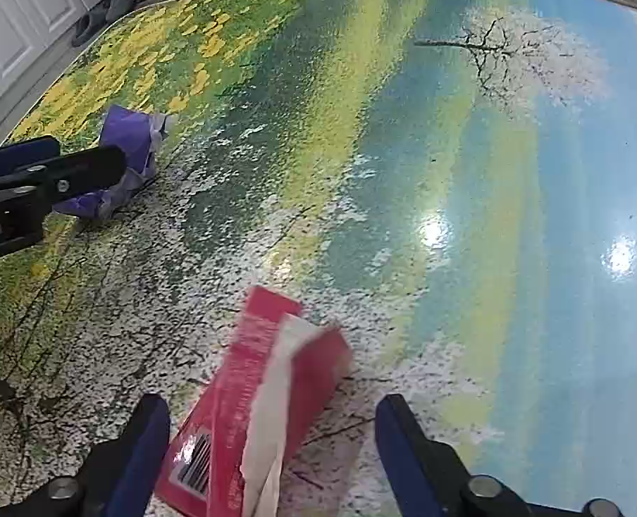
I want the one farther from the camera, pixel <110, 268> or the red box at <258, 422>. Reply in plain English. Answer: Pixel <110, 268> is further.
